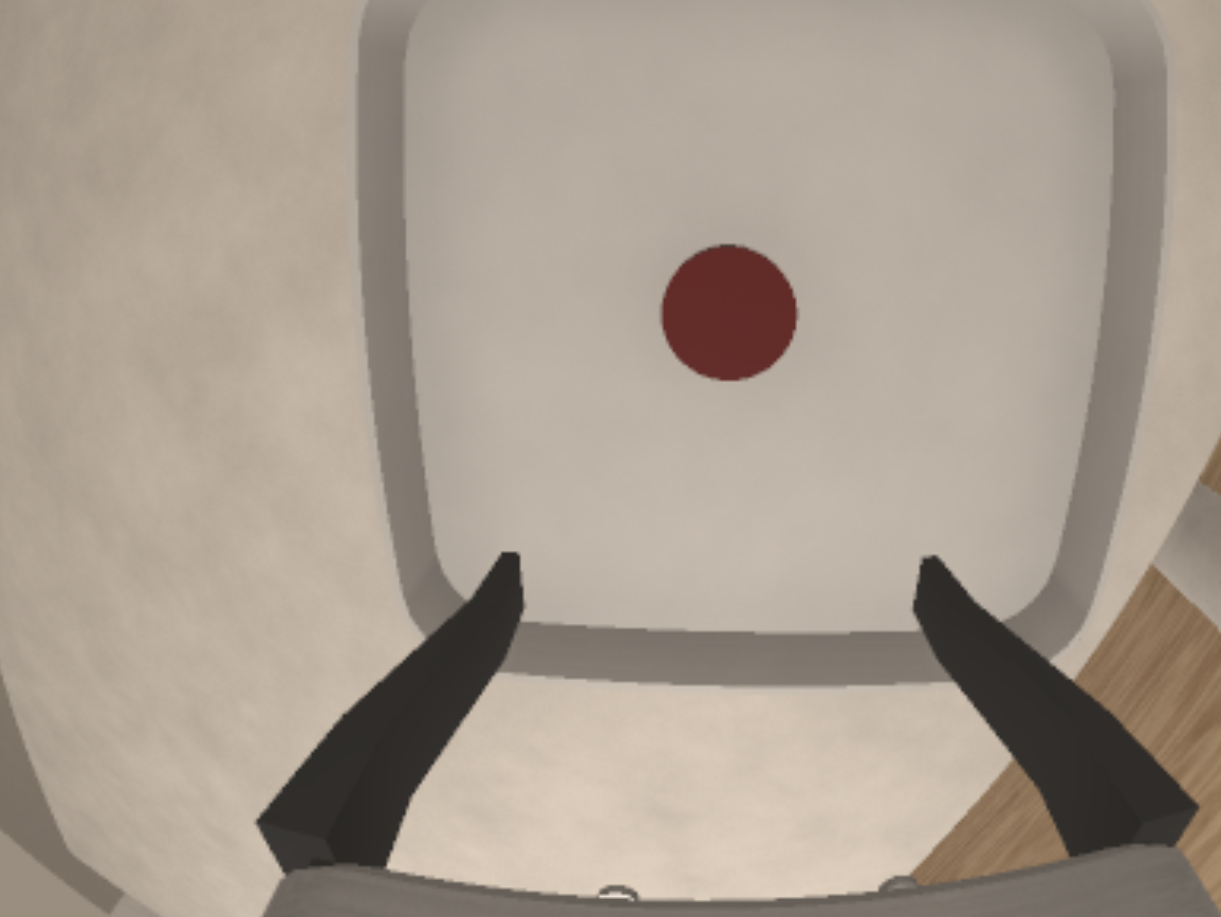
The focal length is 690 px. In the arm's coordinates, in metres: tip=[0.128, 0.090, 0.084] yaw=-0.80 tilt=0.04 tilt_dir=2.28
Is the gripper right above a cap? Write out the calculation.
Cap: pixel (727, 312)
Spot straight below the gripper: (720, 432)
Error right in the image ≈ 0.001 m
Error up in the image ≈ 0.051 m
Image right, in the arm's axes = (cos(yaw), sin(yaw)) = (cos(-0.80), sin(-0.80)) = (0.697, -0.717)
Image up, in the arm's axes = (-sin(yaw), cos(yaw)) = (0.717, 0.697)
Move = error right · image right + error up · image up = 0.001 · (0.697, -0.717) + 0.051 · (0.717, 0.697) = (0.037, 0.035) m
New position = tip + move = (0.128, 0.090) + (0.037, 0.035) = (0.165, 0.125) m
Length of the move = √(0.037² + 0.035²) = 0.051 m
Lined up (within 0.02 m)? 0.051 ≥ 0.02, so no
